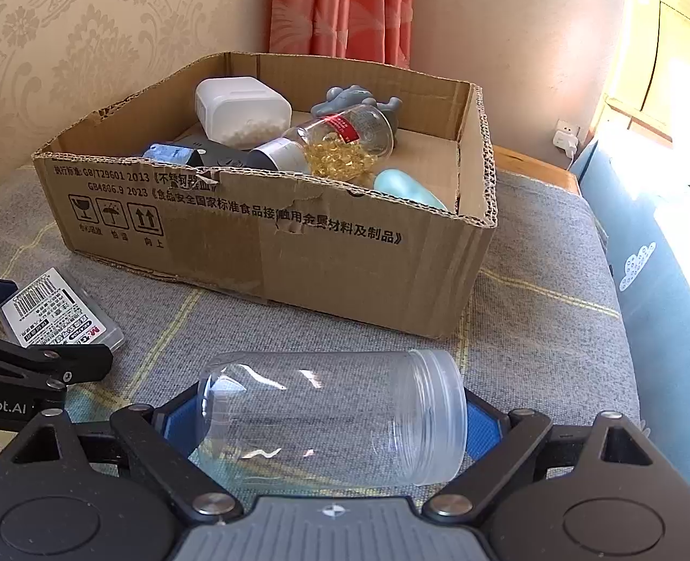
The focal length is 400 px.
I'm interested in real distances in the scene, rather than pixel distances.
Work out how far the point at (493, 432) is from the point at (52, 498). approx. 103mm
For this image, is the point at (52, 498) less than 30mm away from the camera? no
Which is the more faraway one, the point at (418, 299) or the point at (500, 142)? the point at (500, 142)
Find the depth of the point at (493, 432). approx. 99mm
